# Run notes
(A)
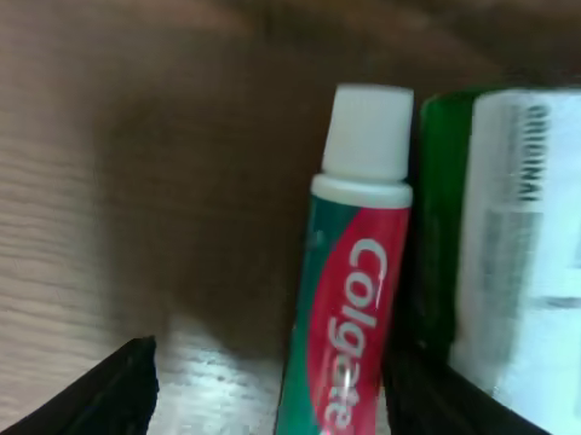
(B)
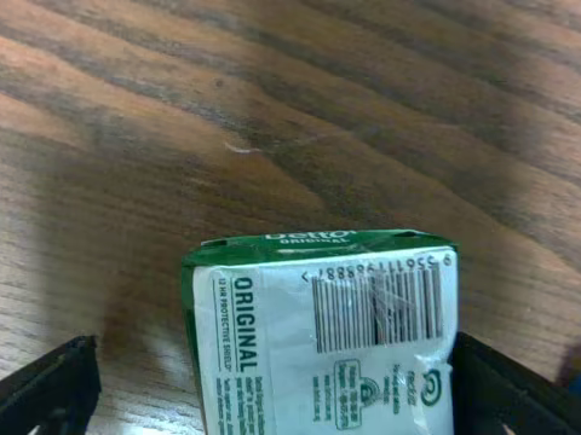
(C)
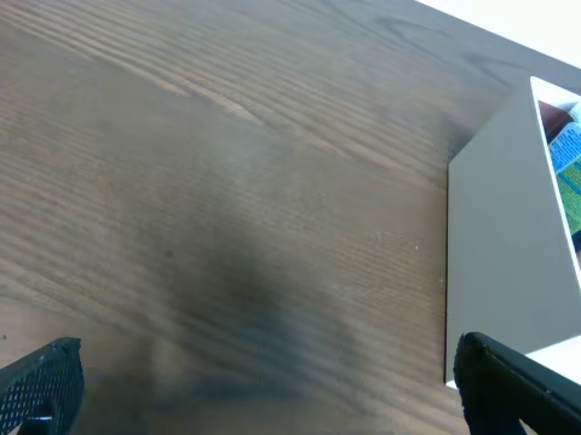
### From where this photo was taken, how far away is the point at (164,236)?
Roughly 8.6 in.

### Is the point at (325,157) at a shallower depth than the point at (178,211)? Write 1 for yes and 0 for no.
0

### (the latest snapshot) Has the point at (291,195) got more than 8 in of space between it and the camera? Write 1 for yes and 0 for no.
1

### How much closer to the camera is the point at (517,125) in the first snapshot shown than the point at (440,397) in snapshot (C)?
5.7 in.

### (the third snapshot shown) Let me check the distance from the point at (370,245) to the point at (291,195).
Roughly 2.5 in.

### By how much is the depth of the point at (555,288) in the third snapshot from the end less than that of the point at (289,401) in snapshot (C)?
4.4 in.

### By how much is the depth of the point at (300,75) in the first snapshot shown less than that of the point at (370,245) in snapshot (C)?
6.7 in.

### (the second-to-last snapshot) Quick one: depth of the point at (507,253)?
Roughly 4.3 in.

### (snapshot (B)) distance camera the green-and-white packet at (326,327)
Roughly 2.9 in.

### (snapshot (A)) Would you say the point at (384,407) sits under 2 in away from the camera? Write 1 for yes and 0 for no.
0

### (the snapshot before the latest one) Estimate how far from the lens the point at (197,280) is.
Roughly 2.7 in.

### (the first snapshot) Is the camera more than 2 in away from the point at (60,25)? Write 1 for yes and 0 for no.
1

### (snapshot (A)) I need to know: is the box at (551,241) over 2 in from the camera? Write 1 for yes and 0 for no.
1

